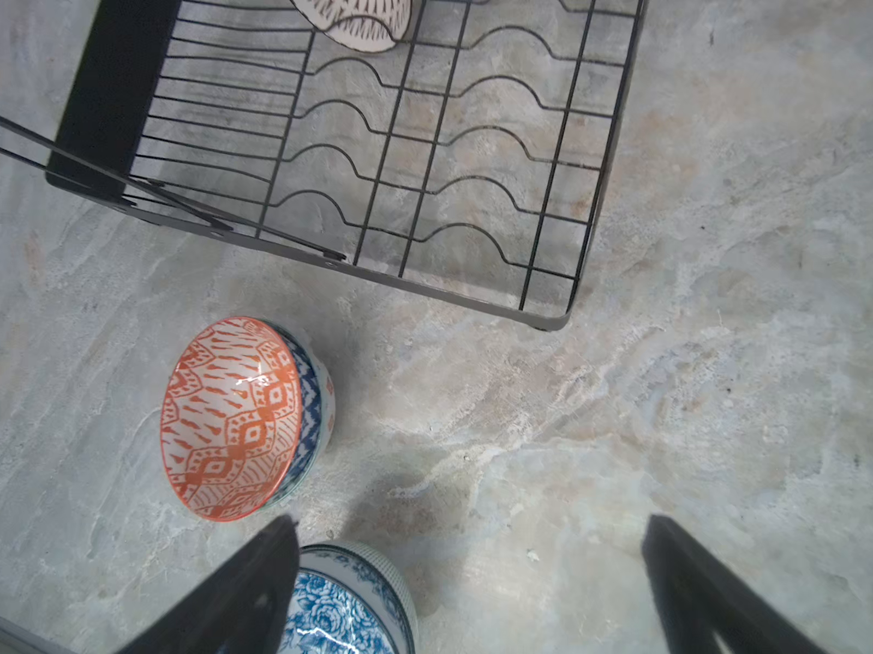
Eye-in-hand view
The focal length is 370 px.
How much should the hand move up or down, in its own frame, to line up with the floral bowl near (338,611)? Down: 4.7 inches.
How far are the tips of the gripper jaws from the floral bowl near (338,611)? Roughly 5.7 inches.
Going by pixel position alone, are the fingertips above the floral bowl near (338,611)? Yes.
